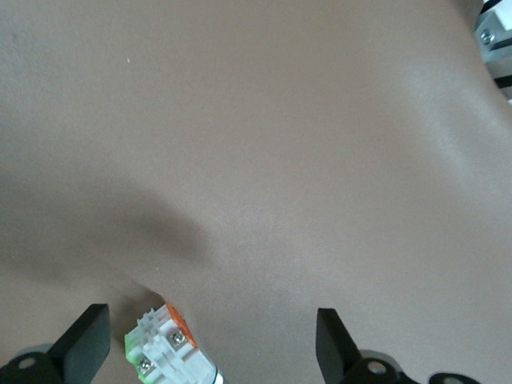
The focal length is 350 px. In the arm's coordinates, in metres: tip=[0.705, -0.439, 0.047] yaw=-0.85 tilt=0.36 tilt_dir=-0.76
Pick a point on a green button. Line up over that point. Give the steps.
Green button: pixel (171, 366)
Where the gripper would land: (191, 299)
Error right in the image ~ -0.019 m
Error up in the image ~ -0.018 m
Image right, in the arm's axes = (cos(yaw), sin(yaw)) = (cos(-0.85), sin(-0.85)) = (0.660, -0.751)
Image up, in the arm's axes = (-sin(yaw), cos(yaw)) = (0.751, 0.660)
Move = error right * image right + error up * image up = -0.019 * (0.660, -0.751) + (-0.018) * (0.751, 0.660) = (-0.026, 0.002) m
New position = tip + move = (0.705, -0.439) + (-0.026, 0.002) = (0.679, -0.437) m
Length of the move = sqrt((-0.026)**2 + 0.002**2) = 0.026 m
Already lined up (within 0.02 m)? 0.026 >= 0.02, so no
